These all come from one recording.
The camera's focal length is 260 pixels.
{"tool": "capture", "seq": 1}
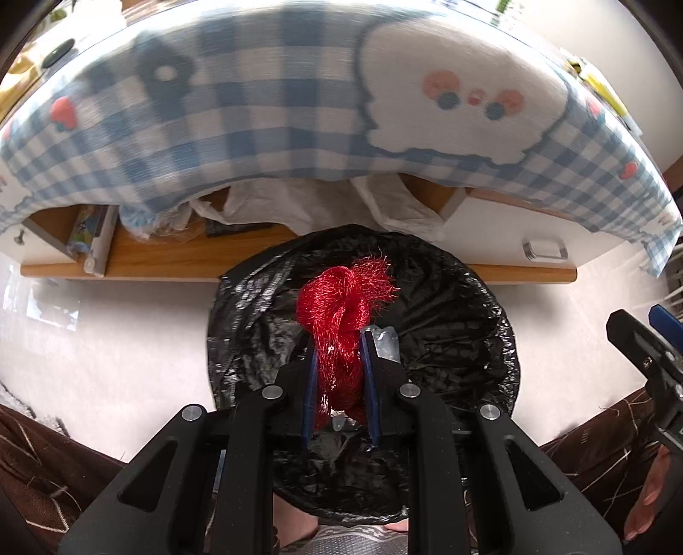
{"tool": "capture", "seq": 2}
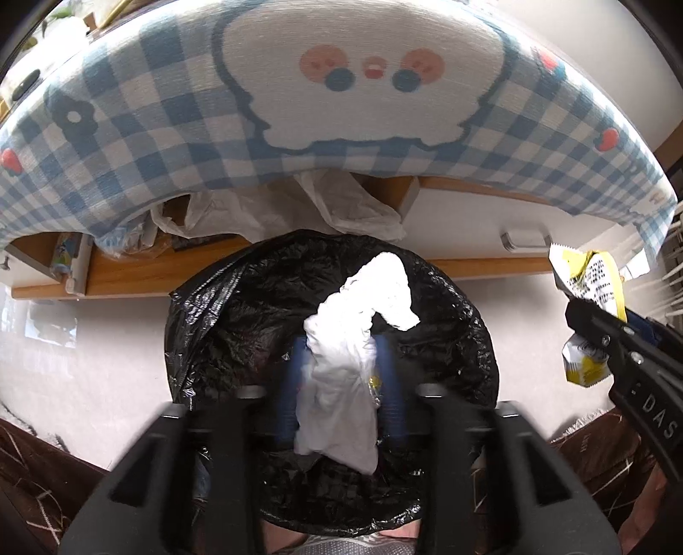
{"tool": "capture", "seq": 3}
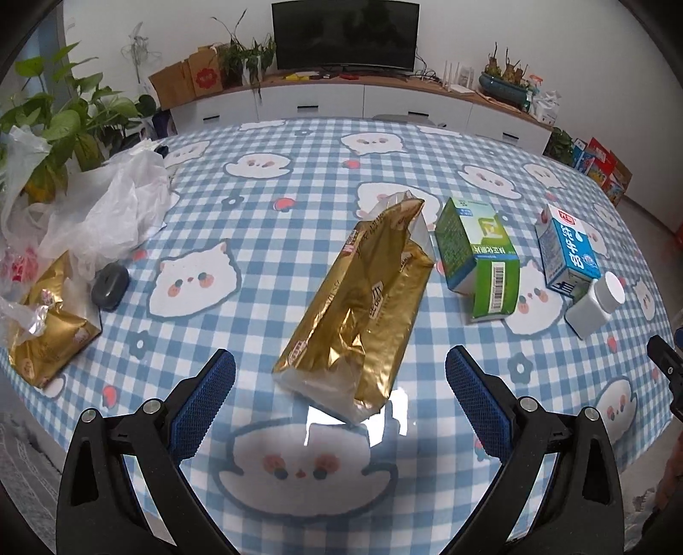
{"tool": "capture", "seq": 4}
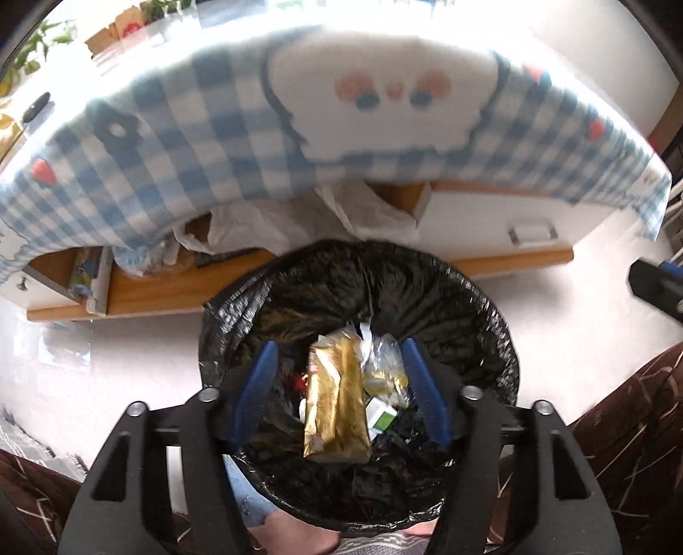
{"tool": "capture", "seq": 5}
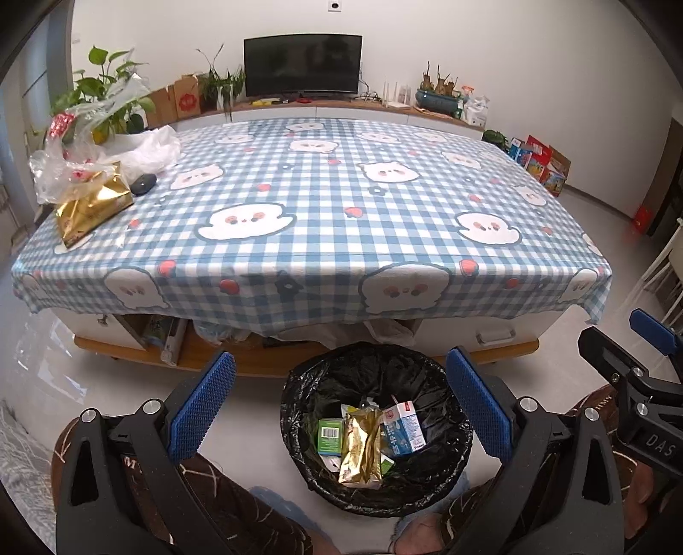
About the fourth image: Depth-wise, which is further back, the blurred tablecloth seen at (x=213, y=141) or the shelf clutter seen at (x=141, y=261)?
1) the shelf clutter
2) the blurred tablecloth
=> 1
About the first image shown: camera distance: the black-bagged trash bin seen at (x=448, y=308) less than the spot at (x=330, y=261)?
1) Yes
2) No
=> 2
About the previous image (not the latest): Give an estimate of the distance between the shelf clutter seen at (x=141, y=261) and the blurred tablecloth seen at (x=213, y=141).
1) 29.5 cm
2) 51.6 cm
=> 1
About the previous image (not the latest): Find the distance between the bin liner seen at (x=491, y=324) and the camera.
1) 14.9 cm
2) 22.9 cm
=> 2
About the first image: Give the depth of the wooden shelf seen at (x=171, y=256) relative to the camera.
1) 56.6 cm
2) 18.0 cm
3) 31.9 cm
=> 3
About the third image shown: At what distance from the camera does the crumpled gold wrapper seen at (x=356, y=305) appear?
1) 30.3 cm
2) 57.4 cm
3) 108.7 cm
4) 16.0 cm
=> 4
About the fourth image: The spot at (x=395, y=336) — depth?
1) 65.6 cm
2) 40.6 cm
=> 2
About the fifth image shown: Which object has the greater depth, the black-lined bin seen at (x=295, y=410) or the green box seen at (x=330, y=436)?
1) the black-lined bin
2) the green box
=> 2
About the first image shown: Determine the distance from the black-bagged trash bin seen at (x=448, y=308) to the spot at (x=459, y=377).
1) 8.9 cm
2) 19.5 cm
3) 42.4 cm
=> 1
